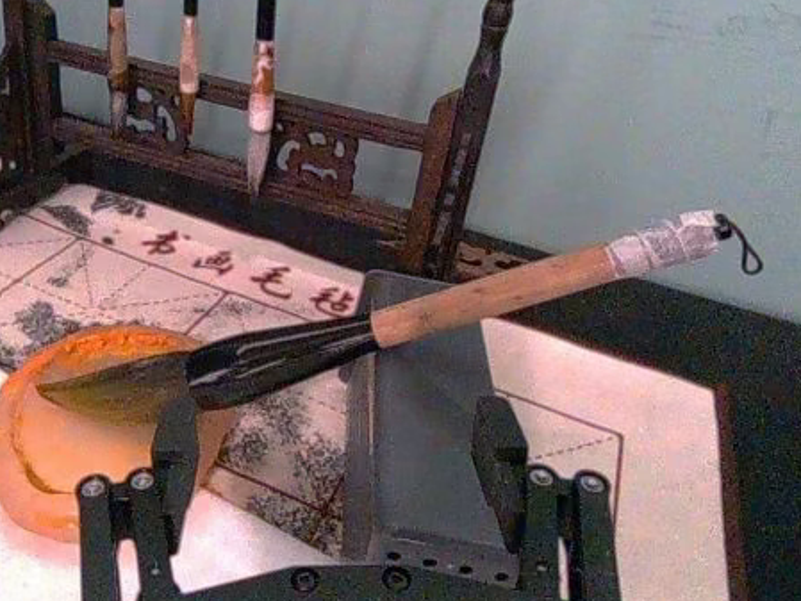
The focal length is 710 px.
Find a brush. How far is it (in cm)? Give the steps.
Position in the image: (231, 371)
Endpoints: (75, 411), (727, 238)
Span in the image = sqrt((727 - 75)^2 + (411 - 238)^2) = 675 px
Real span: about 24.2 cm
Distance from the camera = focal length * real span / span in the image = 710 * 24.2 / 675 = 25.5 cm
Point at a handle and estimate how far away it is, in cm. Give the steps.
Position in the image: (684, 241)
Endpoints: (376, 335), (718, 228)
Span in the image = sqrt((718 - 376)^2 + (335 - 228)^2) = 358 px
Real span: about 11.5 cm
Distance from the camera = focal length * real span / span in the image = 710 * 11.5 / 358 = 22.8 cm
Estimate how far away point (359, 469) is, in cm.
23.7
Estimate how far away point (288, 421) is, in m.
0.30
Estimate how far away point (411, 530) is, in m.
0.19
